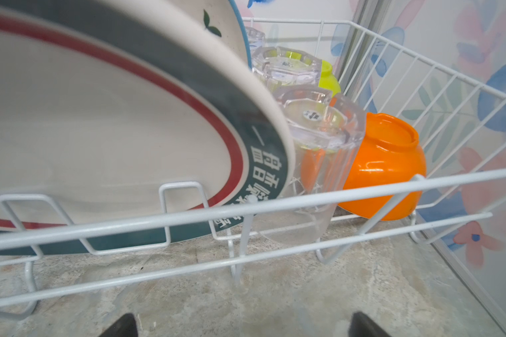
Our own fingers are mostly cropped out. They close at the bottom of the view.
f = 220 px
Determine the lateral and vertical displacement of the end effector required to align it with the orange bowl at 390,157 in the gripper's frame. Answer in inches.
The sideways and vertical offset from the gripper's axis to the orange bowl at 390,157 is 5.1 in to the right and 1.2 in up.
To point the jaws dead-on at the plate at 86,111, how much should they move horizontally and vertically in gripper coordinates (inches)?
To center the plate at 86,111 on the tool axis, the gripper moves 1.8 in to the left and 3.1 in up.
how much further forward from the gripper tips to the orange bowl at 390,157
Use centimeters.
About 12.2 cm.
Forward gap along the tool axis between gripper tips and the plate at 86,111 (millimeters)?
That'd be 10 mm.
